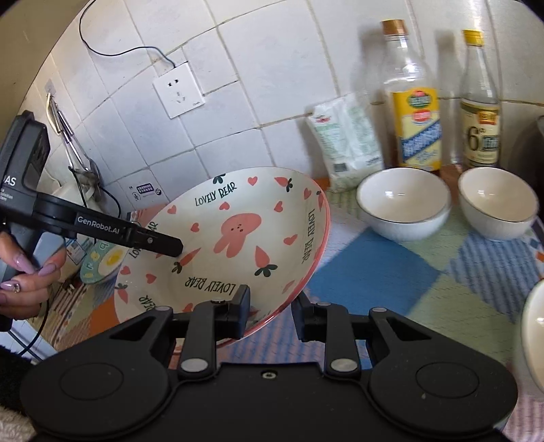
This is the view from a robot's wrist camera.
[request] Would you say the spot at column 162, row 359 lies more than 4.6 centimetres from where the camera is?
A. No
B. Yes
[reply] B. Yes
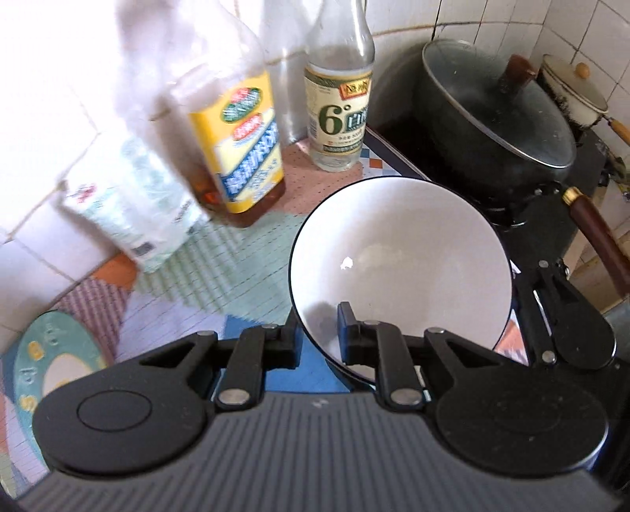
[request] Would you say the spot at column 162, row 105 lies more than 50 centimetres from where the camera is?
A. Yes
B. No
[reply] B. No
